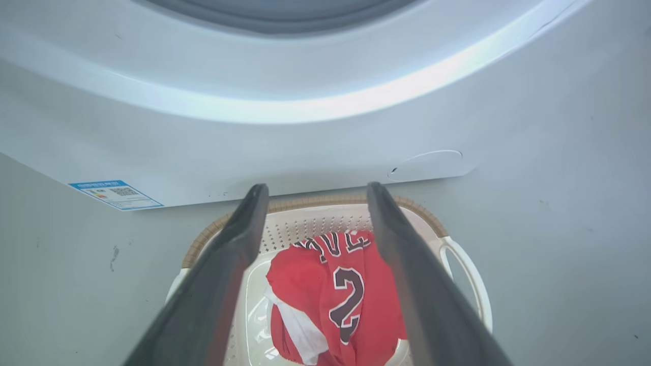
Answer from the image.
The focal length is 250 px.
The nearer to the camera, of the point at (520,177) and the jersey at pixel (330,300), is the jersey at pixel (330,300).
From the lens, the point at (293,225) is about 335 mm away.
Seen from the camera, the point at (453,44) lies at a depth of 209 mm.
Of the pair the point at (213,80) and the point at (335,318), the one farther out is the point at (335,318).
From the viewpoint, the point at (309,293) is farther than the point at (99,75) by approximately 108 mm.
